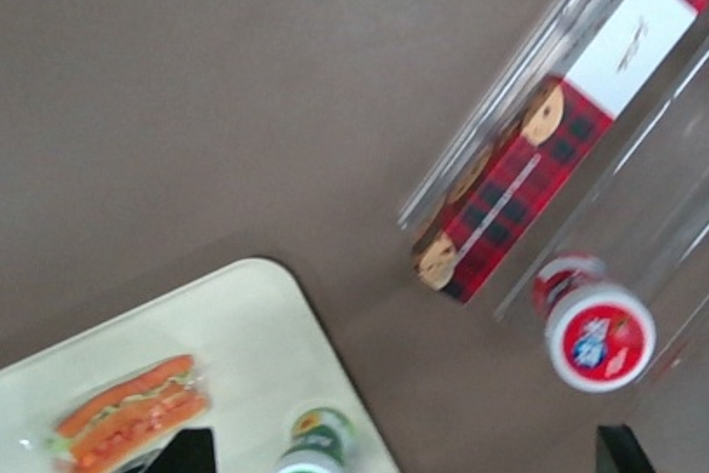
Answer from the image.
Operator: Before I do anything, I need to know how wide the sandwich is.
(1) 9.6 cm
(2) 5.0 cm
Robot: 2
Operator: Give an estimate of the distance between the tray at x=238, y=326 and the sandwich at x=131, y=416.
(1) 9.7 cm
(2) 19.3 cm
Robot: 1
